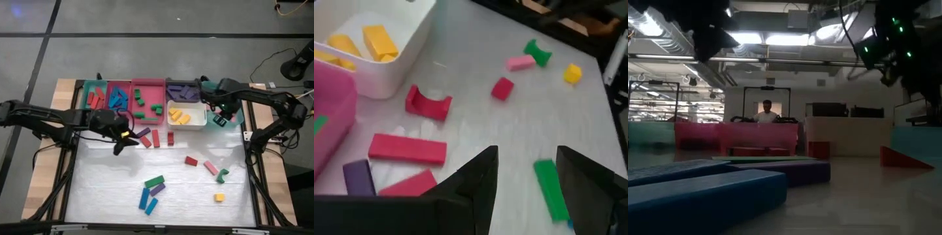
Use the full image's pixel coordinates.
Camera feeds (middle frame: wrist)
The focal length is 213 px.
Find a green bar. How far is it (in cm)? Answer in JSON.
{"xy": [549, 191], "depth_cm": 31.1}
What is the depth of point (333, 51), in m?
0.228
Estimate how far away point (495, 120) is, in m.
0.364
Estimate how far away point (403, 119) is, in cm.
30.3
